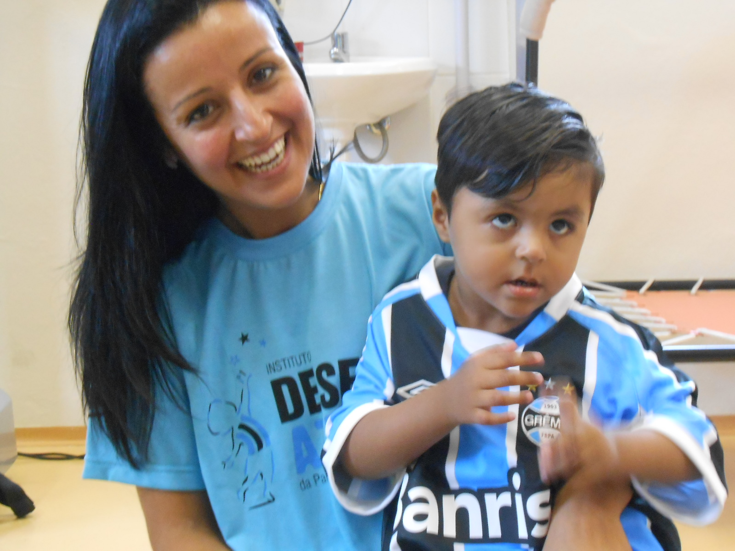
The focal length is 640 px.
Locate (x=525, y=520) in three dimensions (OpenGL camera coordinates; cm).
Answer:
(17, -26, -69)

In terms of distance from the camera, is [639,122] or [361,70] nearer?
[361,70]

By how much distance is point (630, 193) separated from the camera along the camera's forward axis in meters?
2.06

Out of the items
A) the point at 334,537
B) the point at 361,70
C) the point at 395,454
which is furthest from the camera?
the point at 361,70

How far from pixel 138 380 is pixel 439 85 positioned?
163 centimetres

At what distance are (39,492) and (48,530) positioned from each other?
0.24 meters

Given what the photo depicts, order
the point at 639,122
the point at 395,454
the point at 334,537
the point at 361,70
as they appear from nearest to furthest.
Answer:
the point at 395,454
the point at 334,537
the point at 361,70
the point at 639,122

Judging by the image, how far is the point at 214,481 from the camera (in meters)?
0.84

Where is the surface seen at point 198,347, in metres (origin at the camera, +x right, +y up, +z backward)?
(-0.23, -0.10, -0.85)

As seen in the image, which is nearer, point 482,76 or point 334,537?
point 334,537

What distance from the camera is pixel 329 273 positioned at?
0.88 meters

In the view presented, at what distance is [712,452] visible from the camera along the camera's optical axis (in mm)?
655

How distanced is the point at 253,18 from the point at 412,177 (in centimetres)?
31

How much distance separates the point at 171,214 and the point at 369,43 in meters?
1.44

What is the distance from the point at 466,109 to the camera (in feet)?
2.56

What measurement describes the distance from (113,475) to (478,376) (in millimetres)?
526

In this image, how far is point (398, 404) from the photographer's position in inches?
28.6

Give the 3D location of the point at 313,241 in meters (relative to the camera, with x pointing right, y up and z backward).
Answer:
(-0.07, 0.05, -0.89)

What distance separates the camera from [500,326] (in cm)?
77

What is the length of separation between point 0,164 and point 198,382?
1.64m

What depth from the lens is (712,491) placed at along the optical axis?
0.64 meters

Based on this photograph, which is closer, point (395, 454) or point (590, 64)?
point (395, 454)

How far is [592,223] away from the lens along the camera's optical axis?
2.08 m
